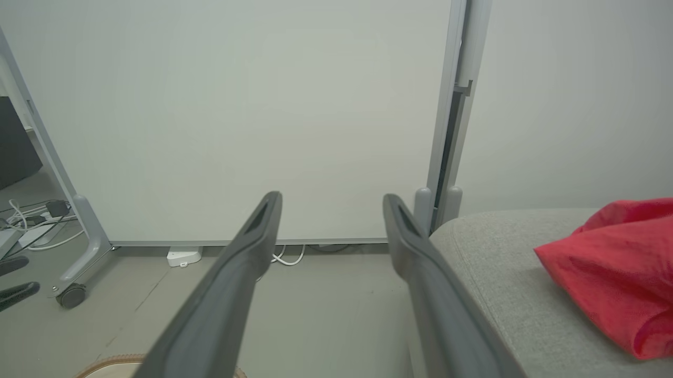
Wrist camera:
Operator: Camera distance of the seat at (505, 273)? I need it in mm. Return JSON.
Robot: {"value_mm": 269}
Operator: What's the range from the camera to the point at (177, 146)? I need it in mm. Return JSON.
Robot: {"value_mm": 620}
Operator: From this vantage point, how far off is the point at (415, 54)? I need it in mm. Return JSON.
Robot: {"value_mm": 517}
Operator: The point at (342, 116) is how far from the camera? I need it in mm. Return JSON.
Robot: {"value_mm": 579}
Operator: Does the point at (166, 215) lie farther from the camera than the point at (190, 357)? Return JSON.
Robot: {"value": true}
